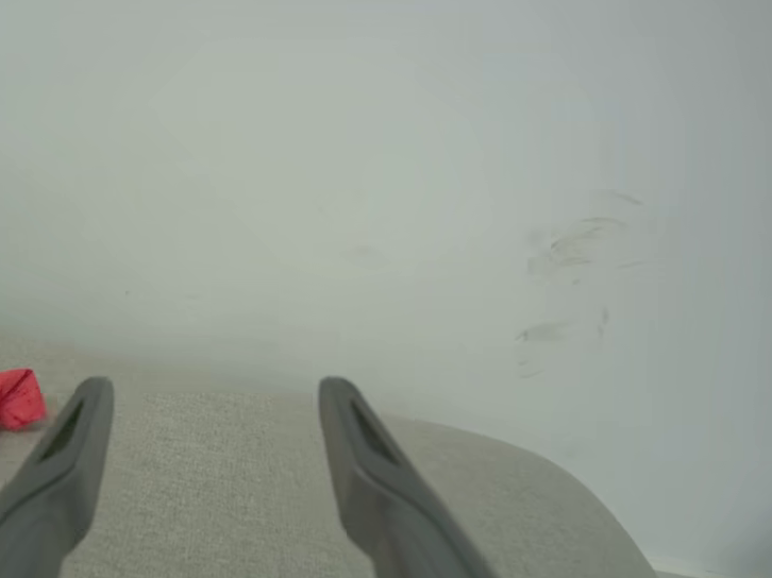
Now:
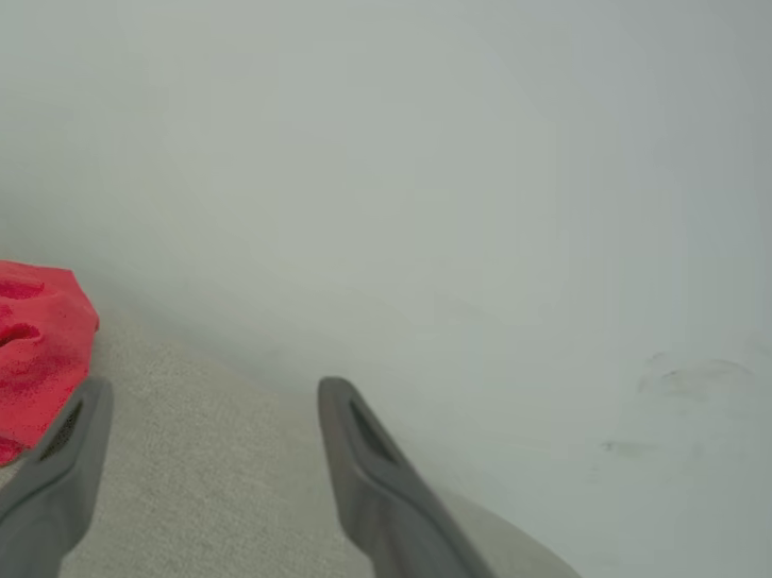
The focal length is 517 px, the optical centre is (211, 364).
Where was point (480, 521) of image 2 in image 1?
[428, 430]
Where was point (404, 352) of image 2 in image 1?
[312, 304]
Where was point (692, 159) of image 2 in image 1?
[495, 40]
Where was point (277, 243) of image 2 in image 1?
[158, 234]
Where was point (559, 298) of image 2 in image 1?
[430, 205]
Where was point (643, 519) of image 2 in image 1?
[584, 396]
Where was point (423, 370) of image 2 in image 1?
[335, 316]
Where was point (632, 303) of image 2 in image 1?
[494, 189]
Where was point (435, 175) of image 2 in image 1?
[280, 123]
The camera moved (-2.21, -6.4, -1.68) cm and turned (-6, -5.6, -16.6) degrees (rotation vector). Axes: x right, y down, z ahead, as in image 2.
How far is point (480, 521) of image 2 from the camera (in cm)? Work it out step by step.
Same point in image 1: (428, 430)
Lens distortion: small
Corrected for the turn = (428, 430) rotated by (6, 5.6, 16.6) degrees = (464, 446)
Shift in y = 446 - 521 = -75 px
Pixels from centre = 446 - 364 = 82 px
Depth = (focal length * move down - pixels from centre * move ahead) / shift = (517 * (-6.4) - 82 * (-1.68)) / (-75) = (-3308.8 - (-137.76)) / (-75) = -3171.04 / (-75) = 42.3 cm
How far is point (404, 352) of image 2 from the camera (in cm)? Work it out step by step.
Same point in image 1: (312, 304)
Lens distortion: small
Corrected for the turn = (312, 304) rotated by (6, 5.6, 16.6) degrees = (389, 287)
Shift in y = 287 - 352 = -65 px
Pixels from centre = 287 - 364 = -77 px
Depth = (focal length * move down - pixels from centre * move ahead) / shift = (517 * (-6.4) - (-77) * (-1.68)) / (-65) = (-3308.8 - 129.36) / (-65) = -3438.16 / (-65) = 52.9 cm
